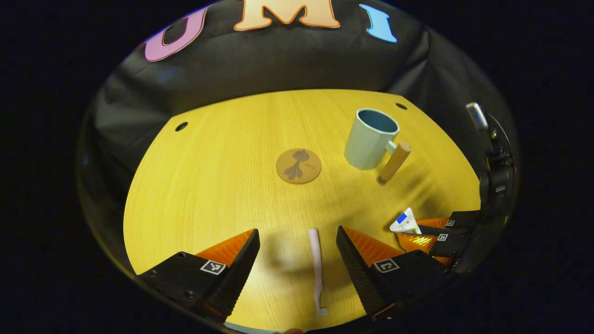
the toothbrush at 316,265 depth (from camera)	15.9 centimetres
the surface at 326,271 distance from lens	15.6 centimetres
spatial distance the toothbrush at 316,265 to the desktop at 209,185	24.1 centimetres
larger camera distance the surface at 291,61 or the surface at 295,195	the surface at 291,61
